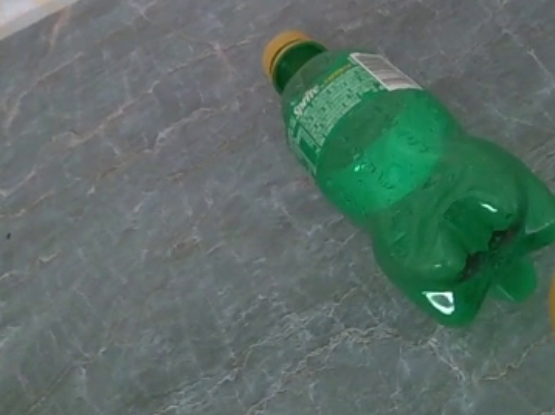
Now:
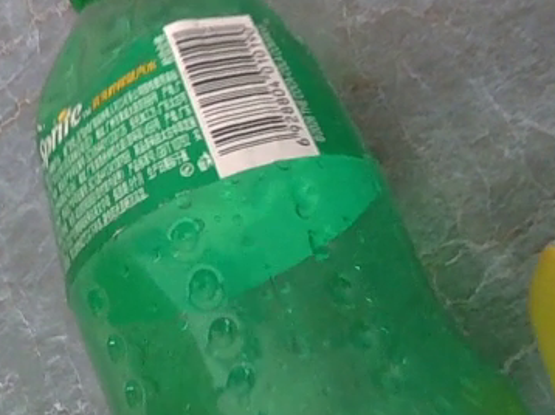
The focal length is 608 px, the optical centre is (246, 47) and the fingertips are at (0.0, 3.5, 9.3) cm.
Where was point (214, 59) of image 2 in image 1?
[373, 63]
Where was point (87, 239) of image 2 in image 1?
[335, 122]
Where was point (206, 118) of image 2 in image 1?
[378, 76]
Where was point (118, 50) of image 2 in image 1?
[331, 64]
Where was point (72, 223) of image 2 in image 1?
[324, 123]
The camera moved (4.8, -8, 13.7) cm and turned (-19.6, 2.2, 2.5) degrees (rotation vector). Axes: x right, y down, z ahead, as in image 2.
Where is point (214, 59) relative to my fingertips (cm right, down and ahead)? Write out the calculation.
Match in image 1: (373, 63)
Lens distortion: small
Corrected for the turn = (373, 63) rotated by (19.6, -2.2, -2.5) degrees = (351, -156)
Disparity in y = -156 - 59 = -215 px
Pixels from centre = -156 - 47 = -203 px
Depth = (focal length * move down - pixels from centre * move ahead) / disparity = (608 * (-8) - (-203) * 13.7) / (-215) = (-4864 - (-2781.1)) / (-215) = -2082.9 / (-215) = 9.7 cm
Right of the camera = (x - centre x) * depth / focal length = (214 - 246) * 9.7 / 608 = -0.5 cm
Down from the camera = (y - centre y) * depth / focal length = (59 - 47) * 9.7 / 608 = 0.2 cm
From the fingertips = (right, down, depth) - fingertips = (-0.5, 0.2, 9.7) - (0.0, 3.5, 9.3) = (-0.5, -3.3, 0.4) cm
Would closing now pinch that exact spot? no
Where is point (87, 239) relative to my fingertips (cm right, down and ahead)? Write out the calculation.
Match in image 1: (335, 122)
Lens distortion: small
Corrected for the turn = (335, 122) rotated by (19.6, -2.2, -2.5) degrees = (311, -92)
Disparity in y = -92 - 239 = -331 px
Pixels from centre = -92 - 47 = -139 px
Depth = (focal length * move down - pixels from centre * move ahead) / disparity = (608 * (-8) - (-139) * 13.7) / (-331) = (-4864 - (-1904.3)) / (-331) = -2959.7 / (-331) = 8.9 cm
Right of the camera = (x - centre x) * depth / focal length = (87 - 246) * 8.9 / 608 = -2.3 cm
Down from the camera = (y - centre y) * depth / focal length = (239 - 47) * 8.9 / 608 = 2.8 cm
From the fingertips = (right, down, depth) - fingertips = (-2.3, 2.8, 8.9) - (0.0, 3.5, 9.3) = (-2.3, -0.7, -0.4) cm
Would closing now pinch that exact spot? maybe
